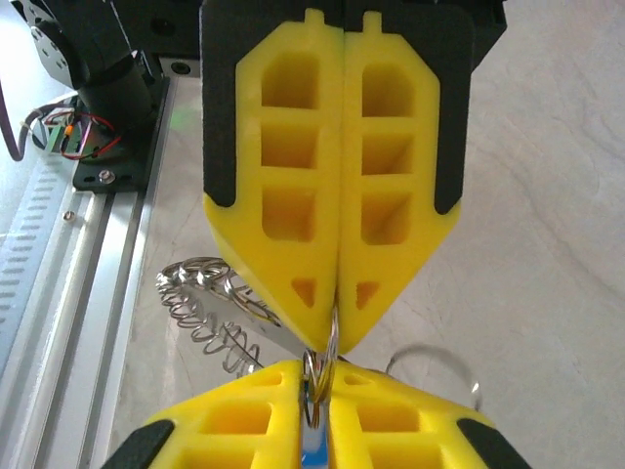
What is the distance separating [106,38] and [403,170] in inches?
13.03

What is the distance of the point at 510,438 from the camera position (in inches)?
10.03

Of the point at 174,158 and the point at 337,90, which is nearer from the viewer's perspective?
the point at 337,90

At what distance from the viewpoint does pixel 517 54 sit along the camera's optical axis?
0.467 metres

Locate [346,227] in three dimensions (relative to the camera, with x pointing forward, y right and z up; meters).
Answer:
(0.074, 0.007, 0.002)

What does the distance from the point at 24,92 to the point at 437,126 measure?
53.5 centimetres

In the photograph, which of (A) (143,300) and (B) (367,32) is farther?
(A) (143,300)

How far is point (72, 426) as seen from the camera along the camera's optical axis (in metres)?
0.263

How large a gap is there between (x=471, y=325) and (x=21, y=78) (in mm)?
561

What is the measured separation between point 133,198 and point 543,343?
37.0 cm

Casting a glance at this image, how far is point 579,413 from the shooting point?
0.858 feet

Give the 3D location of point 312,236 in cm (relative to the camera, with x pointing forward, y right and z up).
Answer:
(7.4, 0.1, 0.0)

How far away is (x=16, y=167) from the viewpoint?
385mm

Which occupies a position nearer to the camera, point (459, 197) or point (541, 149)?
point (459, 197)

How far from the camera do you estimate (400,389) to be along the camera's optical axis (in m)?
0.073

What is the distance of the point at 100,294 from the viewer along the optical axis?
12.32 inches

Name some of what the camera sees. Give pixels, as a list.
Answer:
- keys [318, 379]

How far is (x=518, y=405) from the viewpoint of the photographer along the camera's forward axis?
0.869 feet
